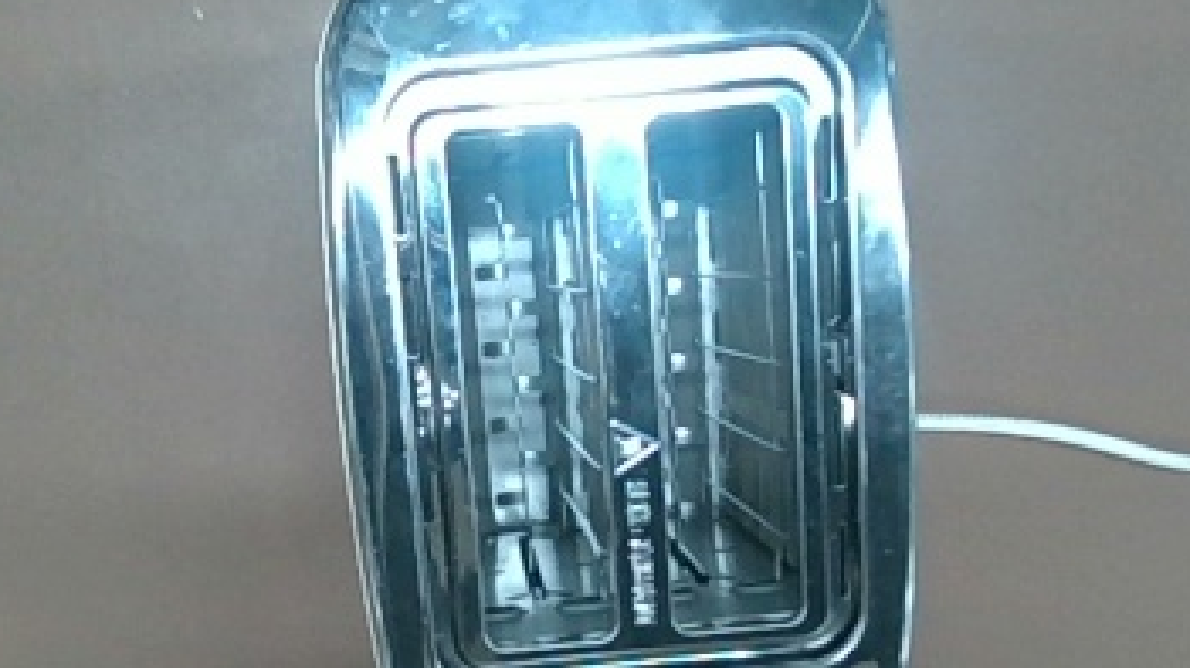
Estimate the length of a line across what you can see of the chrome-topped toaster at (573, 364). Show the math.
Actual size ≈ 15.3 cm
Edge pixels: (337, 377), (909, 348)
Apparent size = √((909 - 337)² + (377 - 348)²) = 573 px
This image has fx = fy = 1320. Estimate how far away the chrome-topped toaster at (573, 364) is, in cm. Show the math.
Depth = focal length · actual size / apparent size = 1320 · 15.3 / 573 = 35.2 cm
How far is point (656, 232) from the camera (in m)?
0.346
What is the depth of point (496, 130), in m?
0.340
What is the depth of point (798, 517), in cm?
37.1
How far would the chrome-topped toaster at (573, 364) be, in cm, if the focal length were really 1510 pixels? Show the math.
Depth = focal length · actual size / apparent size = 1510 · 15.3 / 573 = 40.3 cm
